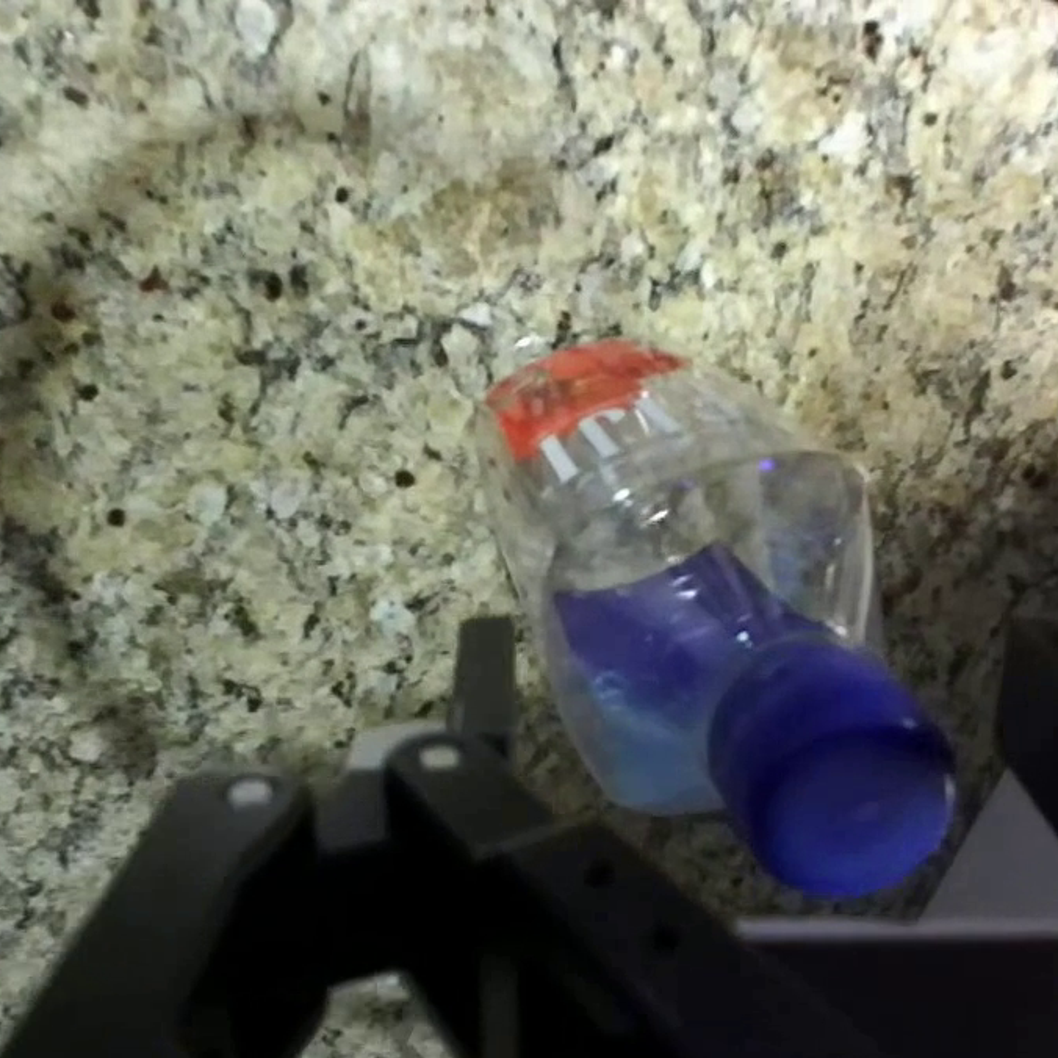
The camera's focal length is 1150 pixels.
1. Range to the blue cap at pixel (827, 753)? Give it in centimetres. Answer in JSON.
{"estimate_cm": 14.5}
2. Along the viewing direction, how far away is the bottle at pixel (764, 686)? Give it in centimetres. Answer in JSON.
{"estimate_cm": 15.6}
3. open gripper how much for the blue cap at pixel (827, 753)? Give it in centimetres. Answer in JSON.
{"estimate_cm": 2.8}
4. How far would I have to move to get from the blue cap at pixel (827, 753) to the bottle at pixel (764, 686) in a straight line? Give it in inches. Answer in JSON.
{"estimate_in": 0.6}
